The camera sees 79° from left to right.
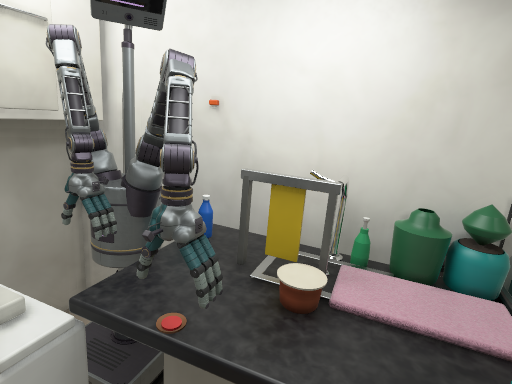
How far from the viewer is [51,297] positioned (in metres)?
2.237

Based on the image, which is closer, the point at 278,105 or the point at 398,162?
the point at 398,162

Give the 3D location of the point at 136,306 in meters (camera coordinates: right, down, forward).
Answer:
(-0.391, 0.375, 1.008)

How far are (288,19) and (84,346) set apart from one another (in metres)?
1.613

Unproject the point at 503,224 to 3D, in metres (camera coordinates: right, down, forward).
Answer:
(0.943, 0.124, 1.173)

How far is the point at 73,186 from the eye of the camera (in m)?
1.213

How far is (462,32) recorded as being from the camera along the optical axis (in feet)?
4.098

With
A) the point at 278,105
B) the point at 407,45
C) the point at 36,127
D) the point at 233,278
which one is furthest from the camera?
the point at 36,127

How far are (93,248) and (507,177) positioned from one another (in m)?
1.903

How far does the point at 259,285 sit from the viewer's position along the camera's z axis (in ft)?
3.913

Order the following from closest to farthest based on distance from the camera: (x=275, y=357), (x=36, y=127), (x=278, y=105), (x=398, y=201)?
(x=275, y=357)
(x=398, y=201)
(x=278, y=105)
(x=36, y=127)

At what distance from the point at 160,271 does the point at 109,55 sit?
149.4 cm

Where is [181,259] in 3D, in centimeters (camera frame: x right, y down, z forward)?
(-32.6, 29.5, 134.7)

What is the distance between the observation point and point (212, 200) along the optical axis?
73.68 inches

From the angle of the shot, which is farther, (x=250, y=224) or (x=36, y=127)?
(x=36, y=127)

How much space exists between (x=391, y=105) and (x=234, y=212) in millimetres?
1001

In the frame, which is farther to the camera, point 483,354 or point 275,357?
point 483,354

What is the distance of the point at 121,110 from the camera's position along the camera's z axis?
2007 mm

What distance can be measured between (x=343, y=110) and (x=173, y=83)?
882mm

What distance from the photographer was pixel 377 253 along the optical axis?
1553 mm

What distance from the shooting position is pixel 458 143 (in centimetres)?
132.8

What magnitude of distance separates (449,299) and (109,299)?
3.978ft

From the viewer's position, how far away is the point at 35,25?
1531 millimetres
